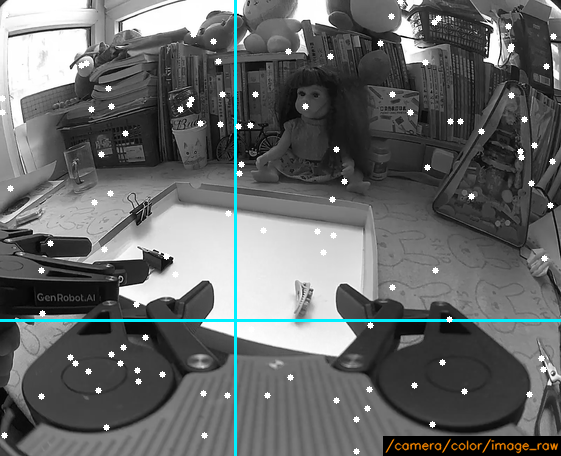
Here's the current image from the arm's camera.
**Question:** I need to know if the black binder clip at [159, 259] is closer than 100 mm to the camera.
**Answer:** no

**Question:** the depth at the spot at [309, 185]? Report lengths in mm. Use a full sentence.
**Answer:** The camera's distance to the spot at [309, 185] comes out to 467 mm.

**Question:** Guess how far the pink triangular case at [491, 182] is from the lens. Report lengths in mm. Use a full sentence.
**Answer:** The depth of the pink triangular case at [491, 182] is 301 mm.

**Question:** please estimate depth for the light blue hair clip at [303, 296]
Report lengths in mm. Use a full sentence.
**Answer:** Seen from the camera, the light blue hair clip at [303, 296] lies at a depth of 224 mm.

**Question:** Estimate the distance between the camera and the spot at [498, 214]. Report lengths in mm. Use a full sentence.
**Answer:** The scene depth at the spot at [498, 214] is 303 mm.

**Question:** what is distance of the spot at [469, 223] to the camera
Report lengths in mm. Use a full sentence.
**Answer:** The spot at [469, 223] has a depth from the camera of 340 mm.

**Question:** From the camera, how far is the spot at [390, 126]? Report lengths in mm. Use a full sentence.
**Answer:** In camera coordinates, the spot at [390, 126] has a depth of 491 mm.

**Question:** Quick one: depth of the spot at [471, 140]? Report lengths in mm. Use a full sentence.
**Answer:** The z-distance from the camera to the spot at [471, 140] is 312 mm.

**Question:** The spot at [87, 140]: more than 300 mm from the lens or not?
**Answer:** yes

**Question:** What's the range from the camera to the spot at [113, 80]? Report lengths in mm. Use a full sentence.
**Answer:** Along the camera's viewing axis, the spot at [113, 80] is 485 mm out.

